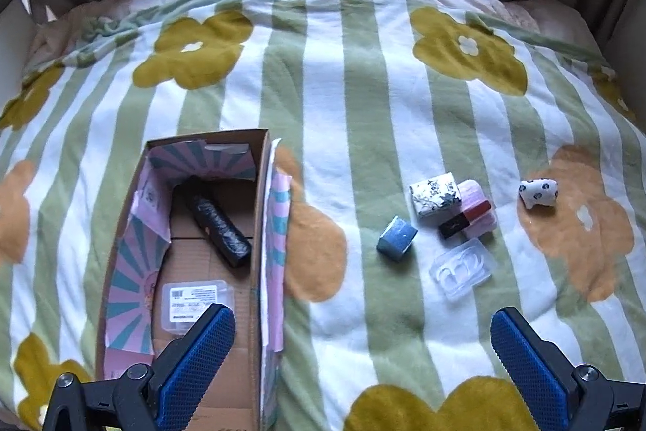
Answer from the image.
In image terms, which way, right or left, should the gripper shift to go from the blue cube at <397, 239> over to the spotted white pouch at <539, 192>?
Right.
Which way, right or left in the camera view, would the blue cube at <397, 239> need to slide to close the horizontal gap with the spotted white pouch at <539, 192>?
Right.
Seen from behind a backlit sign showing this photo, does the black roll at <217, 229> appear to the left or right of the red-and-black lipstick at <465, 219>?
Right.
